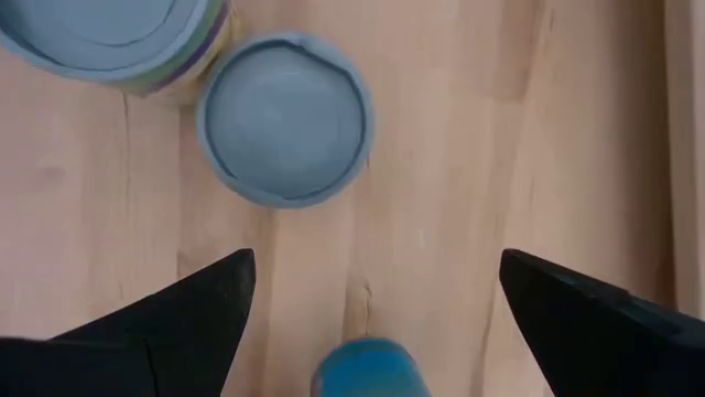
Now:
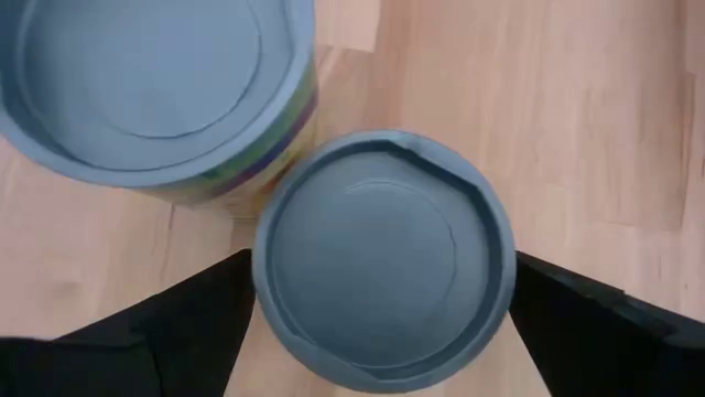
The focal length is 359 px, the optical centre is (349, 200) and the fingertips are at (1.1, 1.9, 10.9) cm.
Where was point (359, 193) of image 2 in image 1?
[269, 81]
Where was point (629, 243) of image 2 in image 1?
[488, 112]
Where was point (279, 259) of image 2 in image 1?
[215, 131]
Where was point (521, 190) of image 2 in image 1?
[408, 72]
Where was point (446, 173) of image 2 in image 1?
[327, 62]
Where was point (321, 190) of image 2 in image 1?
[240, 78]
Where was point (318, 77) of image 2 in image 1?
out of view
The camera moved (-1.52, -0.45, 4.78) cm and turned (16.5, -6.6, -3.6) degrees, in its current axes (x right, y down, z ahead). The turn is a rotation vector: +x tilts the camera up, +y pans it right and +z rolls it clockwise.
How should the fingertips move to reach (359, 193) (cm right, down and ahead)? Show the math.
Match in image 1: (269, 81)
Lens distortion: small
With the camera's turn undone = (269, 81) rotated by (-16.5, 6.6, 3.6) degrees = (319, 186)
Disparity in x = 319 − 359 = -40 px
Pixels from centre = 319 − 349 = -30 px
Depth = (focal length × move right − pixels from centre × move ahead) ÷ disparity = (359 × (-1.52) − (-30) × 4.78) ÷ (-40) = (-545.68 − (-143.4)) ÷ (-40) = -402.28 ÷ (-40) = 10.1 cm
Right of the camera = (x − centre x) × depth ÷ focal length = (359 − 349) × 10.1 ÷ 359 = 0.3 cm
Down from the camera = (y − centre y) × depth ÷ focal length = (193 − 200) × 10.1 ÷ 359 = -0.2 cm
Offset = (right, down, depth) − fingertips = (0.3, -0.2, 10.1) − (1.1, 1.9, 10.9) = (-0.8, -2.1, -0.8) cm
Between the fingers? no
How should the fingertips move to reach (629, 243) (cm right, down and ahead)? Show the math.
Match in image 1: (488, 112)
Lens distortion: small
With the camera's turn undone = (488, 112) rotated by (-16.5, 6.6, 3.6) degrees = (536, 226)
Disparity in x = 536 − 629 = -93 px
Pixels from centre = 536 − 349 = 187 px
Depth = (focal length × move right − pixels from centre × move ahead) ÷ disparity = (359 × (-1.52) − 187 × 4.78) ÷ (-93) = (-545.68 − 893.86) ÷ (-93) = -1439.54 ÷ (-93) = 15.5 cm
Right of the camera ≈ 12.3 cm
Down from the camera ≈ 1.9 cm
Offset = (right, down, depth) − fingertips = (12.3, 1.9, 15.5) − (1.1, 1.9, 10.9) = (11.2, 0.0, 4.6) cm
Between the fingers? no
